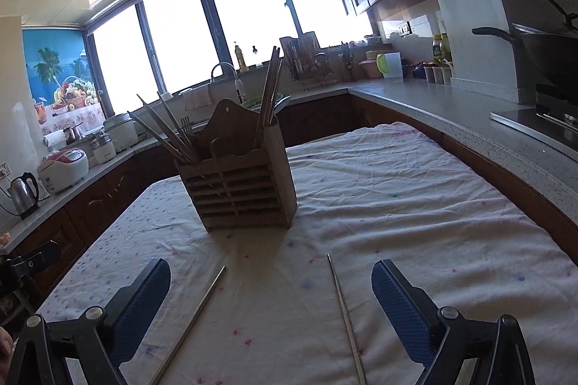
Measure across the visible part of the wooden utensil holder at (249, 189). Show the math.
True span ≈ 15.3 cm
Edge pixels: (197, 212), (290, 171)
Apparent span = √((290 − 197)² + (212 − 171)²) = 102 px
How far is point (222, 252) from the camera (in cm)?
32.5
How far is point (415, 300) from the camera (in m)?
0.073
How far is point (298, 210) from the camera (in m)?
0.371
